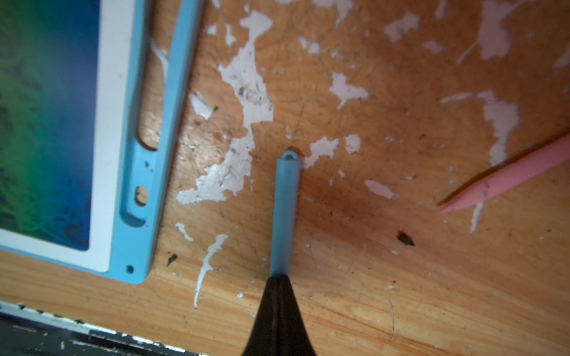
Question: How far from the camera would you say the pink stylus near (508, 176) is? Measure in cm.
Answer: Maybe 7.8 cm.

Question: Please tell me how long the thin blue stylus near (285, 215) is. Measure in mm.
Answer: Approximately 53 mm.

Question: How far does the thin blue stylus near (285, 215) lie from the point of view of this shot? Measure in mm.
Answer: Approximately 81 mm.

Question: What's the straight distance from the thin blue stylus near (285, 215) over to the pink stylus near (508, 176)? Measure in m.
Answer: Roughly 0.088 m.

